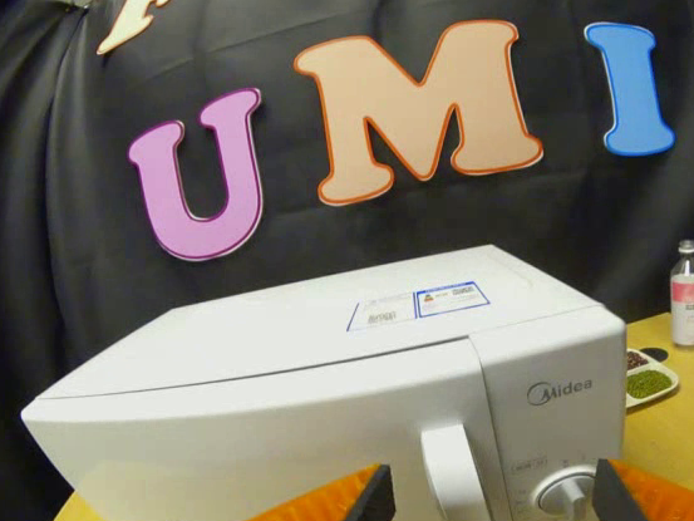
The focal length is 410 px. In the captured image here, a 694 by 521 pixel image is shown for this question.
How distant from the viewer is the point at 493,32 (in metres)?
0.542

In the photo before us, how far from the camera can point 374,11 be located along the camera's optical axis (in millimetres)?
590

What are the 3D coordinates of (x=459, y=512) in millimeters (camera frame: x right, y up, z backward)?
(38, -119, -132)

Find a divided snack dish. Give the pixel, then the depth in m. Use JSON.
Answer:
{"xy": [648, 381], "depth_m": 0.384}

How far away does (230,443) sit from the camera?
0.176 m

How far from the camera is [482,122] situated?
565 mm

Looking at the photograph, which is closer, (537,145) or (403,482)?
(403,482)

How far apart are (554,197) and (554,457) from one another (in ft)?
1.678

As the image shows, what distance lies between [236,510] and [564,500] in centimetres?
18.6

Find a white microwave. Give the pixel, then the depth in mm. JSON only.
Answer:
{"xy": [286, 402], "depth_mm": 167}

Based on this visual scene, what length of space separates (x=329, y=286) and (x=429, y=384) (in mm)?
210

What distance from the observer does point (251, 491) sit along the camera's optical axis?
180 millimetres

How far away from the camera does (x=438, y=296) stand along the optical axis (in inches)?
9.87

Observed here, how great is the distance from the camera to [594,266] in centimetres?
57.0

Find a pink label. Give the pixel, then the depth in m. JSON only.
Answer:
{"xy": [688, 279], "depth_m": 0.406}

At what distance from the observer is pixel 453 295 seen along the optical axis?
243mm

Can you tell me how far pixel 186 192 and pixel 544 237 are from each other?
623mm

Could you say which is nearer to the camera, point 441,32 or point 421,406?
point 421,406

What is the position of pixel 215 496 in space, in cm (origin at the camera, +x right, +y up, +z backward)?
(-9.0, -14.3, -18.6)

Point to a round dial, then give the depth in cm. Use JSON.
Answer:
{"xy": [565, 492], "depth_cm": 15.2}
